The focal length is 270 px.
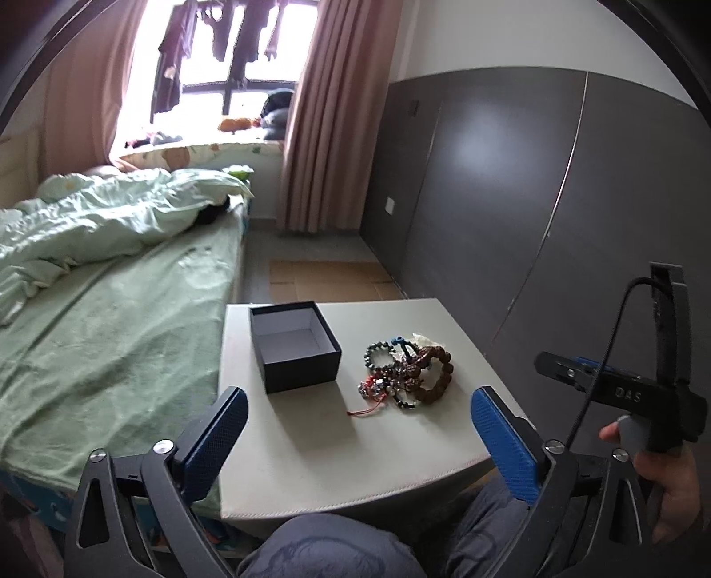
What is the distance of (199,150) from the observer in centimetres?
134.4

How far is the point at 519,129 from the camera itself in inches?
25.10

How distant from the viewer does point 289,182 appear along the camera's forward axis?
159.4 cm

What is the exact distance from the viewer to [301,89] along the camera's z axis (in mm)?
1210

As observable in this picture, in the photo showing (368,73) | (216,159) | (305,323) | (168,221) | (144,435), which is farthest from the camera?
(216,159)

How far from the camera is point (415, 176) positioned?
1.27m

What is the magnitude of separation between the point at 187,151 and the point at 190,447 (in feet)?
6.41

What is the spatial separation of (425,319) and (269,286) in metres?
0.98

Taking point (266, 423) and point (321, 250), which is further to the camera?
point (321, 250)

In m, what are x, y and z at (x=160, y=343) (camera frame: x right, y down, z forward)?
(-0.317, 0.055, 0.356)

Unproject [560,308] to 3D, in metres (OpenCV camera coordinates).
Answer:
(0.562, -0.001, 0.606)

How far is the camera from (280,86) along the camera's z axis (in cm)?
188.9

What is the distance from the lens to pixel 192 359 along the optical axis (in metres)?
0.35

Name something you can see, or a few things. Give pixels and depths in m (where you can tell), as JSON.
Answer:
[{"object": "bed", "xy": [111, 284]}, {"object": "jewelry", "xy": [412, 371], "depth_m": 0.371}, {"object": "dark box", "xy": [295, 344], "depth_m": 0.411}, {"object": "pale table", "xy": [310, 444], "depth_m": 0.293}]

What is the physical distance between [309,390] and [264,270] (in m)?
1.20

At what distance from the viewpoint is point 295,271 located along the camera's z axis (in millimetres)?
1473

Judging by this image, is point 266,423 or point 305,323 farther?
point 305,323

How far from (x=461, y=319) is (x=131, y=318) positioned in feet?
3.46
